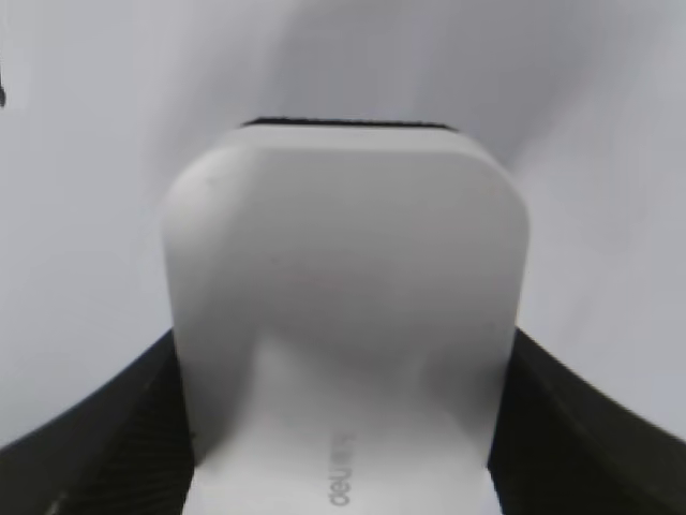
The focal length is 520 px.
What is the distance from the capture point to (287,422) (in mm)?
101

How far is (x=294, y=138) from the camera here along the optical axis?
8.5cm

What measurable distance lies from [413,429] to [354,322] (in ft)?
0.09

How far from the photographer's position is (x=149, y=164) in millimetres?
198

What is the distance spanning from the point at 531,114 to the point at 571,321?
87mm

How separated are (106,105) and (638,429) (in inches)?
7.45

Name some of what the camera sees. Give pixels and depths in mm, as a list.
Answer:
- eraser (343, 300): 90 mm

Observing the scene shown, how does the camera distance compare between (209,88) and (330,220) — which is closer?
(330,220)

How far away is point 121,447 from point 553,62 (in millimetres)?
177

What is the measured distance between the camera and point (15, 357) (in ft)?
0.73

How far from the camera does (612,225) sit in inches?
8.03

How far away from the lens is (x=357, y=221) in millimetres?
85

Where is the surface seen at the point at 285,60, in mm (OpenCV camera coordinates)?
(-21, -62, 185)

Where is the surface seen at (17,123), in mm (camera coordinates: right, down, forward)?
(-120, -42, 195)

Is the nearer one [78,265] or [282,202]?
[282,202]

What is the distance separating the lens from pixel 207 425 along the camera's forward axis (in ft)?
0.34

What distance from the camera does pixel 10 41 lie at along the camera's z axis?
0.612 ft
